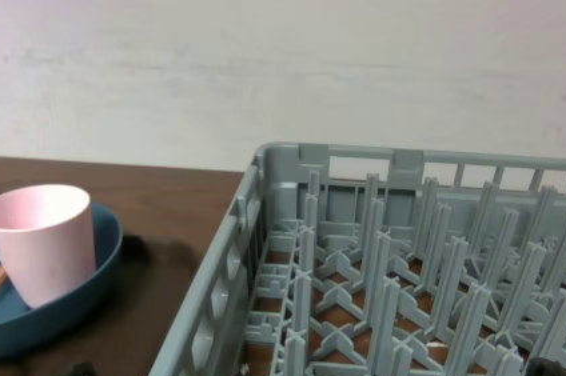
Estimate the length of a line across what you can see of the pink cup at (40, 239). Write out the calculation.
Physical span ≈ 7.0 cm
Opposite edges: (0, 260), (91, 215)
Span in the image = √((91 - 0)² + (260 - 215)²) = 102 px
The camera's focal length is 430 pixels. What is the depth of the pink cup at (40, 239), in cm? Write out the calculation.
Distance from the camera = focal length × physical span / span in the image = 430 × 7.0 / 102 = 29.5 cm
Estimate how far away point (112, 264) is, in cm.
34.1
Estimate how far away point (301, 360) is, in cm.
21.7
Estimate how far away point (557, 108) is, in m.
0.542
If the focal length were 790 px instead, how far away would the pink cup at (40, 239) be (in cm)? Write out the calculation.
Distance from the camera = focal length × physical span / span in the image = 790 × 7.0 / 102 = 54.2 cm
